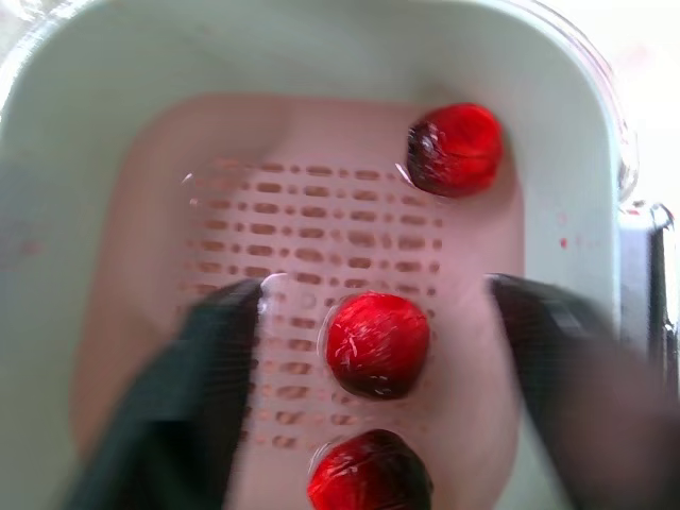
Query: how far the loose cherry seen at column 376, row 344 from the spot at pixel column 435, row 270
Tell me briefly.
Result: About 36 millimetres, straight-line.
Query: Who is nearer to the camera, the spot at pixel column 551, row 302 or the loose cherry seen at column 376, row 344? Tell me briefly.
Result: The spot at pixel column 551, row 302.
Query: Estimate depth: the spot at pixel column 411, row 269. Tell me briefly.
Result: It's roughly 137 millimetres from the lens.
Query: Report the depth value at the spot at pixel column 36, row 44. Tell me briefly.
Result: About 106 millimetres.
Query: Give me the range from the camera to the spot at pixel column 461, row 109. Tell me briefly.
Result: It's about 126 millimetres away.
